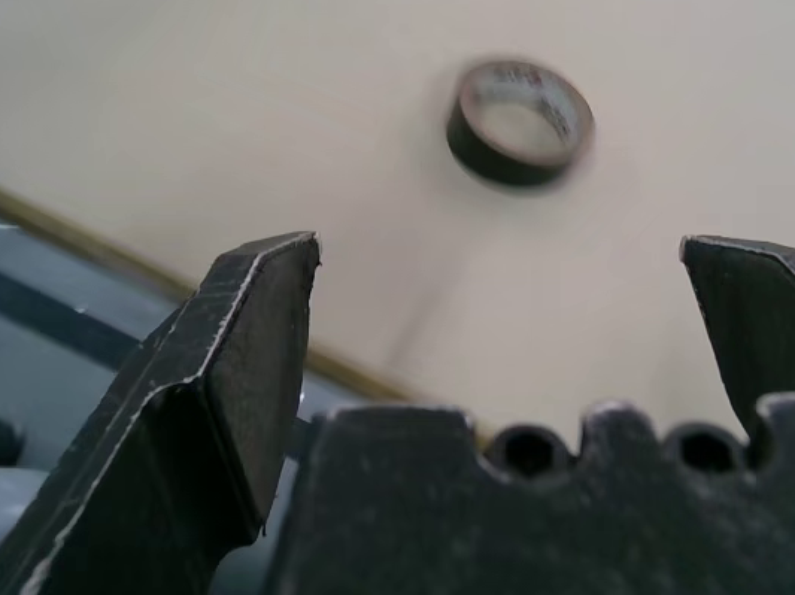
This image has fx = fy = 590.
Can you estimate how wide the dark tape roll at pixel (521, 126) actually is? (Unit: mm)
~52 millimeters

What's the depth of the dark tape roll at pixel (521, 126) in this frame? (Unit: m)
~0.23 meters

